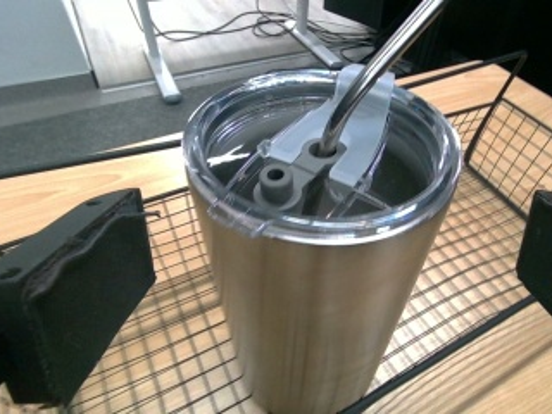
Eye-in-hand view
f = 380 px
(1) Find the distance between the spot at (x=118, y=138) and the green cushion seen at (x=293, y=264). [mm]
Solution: Not in this picture
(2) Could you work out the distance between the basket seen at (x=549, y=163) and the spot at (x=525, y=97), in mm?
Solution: Roughly 128 mm
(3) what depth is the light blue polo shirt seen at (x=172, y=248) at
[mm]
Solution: Not in frame
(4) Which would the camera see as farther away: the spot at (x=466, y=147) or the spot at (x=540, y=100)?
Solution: The spot at (x=540, y=100)
